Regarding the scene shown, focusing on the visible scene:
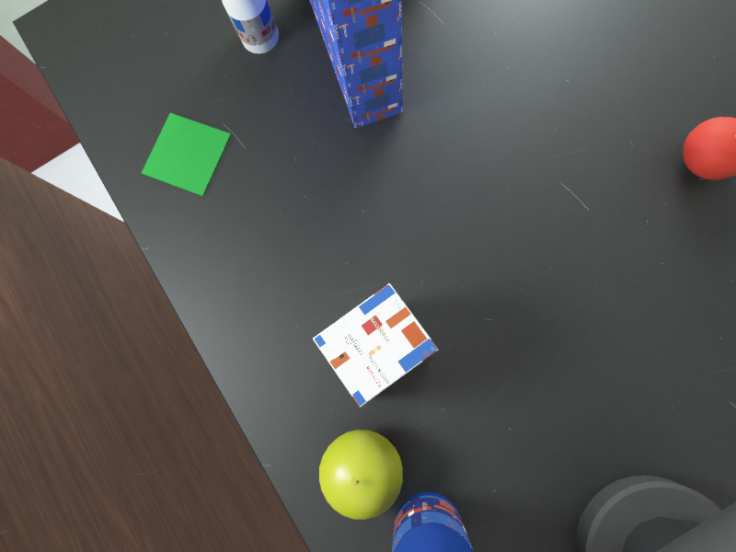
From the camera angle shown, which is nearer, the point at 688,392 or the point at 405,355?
the point at 405,355

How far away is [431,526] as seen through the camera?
391mm

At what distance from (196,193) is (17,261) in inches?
12.24

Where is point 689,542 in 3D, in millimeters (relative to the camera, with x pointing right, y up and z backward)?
(229, -190, -365)

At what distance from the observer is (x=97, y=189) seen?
149.0cm

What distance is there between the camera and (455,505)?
0.498 meters

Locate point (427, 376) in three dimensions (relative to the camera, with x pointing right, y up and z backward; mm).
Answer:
(60, -102, -522)

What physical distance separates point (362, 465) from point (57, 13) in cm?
64.5

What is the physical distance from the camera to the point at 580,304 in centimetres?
52.4

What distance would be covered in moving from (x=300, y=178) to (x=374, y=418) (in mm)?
270

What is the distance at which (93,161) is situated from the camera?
23.35 inches

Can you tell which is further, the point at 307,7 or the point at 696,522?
the point at 307,7

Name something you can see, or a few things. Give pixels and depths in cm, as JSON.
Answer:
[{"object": "tile", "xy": [186, 154], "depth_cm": 58.3}, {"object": "box", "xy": [374, 344], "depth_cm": 40.5}]

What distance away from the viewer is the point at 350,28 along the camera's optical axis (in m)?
0.414

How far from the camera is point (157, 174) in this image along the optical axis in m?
0.581

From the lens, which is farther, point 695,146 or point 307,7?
point 307,7

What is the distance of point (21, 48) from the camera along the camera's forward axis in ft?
5.236

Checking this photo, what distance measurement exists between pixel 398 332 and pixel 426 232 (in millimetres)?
175
